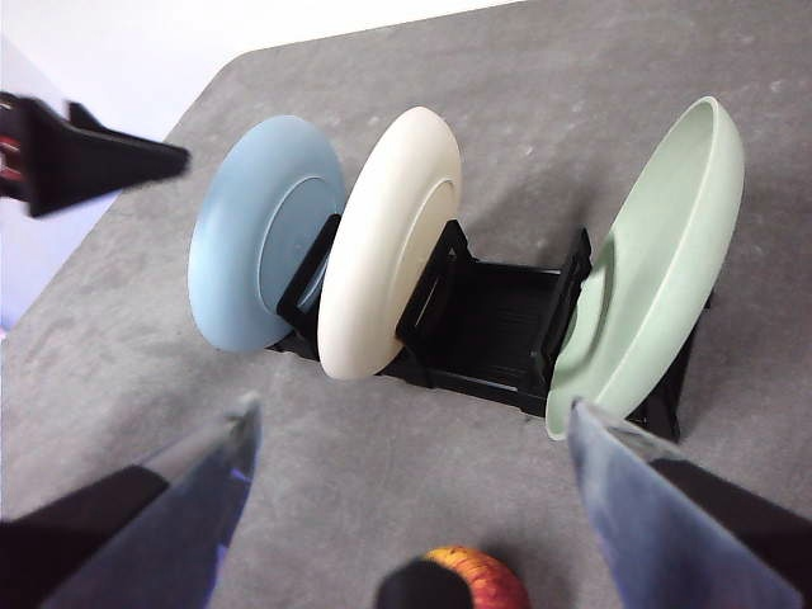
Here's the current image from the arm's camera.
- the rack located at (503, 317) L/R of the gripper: right
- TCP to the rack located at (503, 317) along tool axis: 31 cm
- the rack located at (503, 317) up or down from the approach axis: down
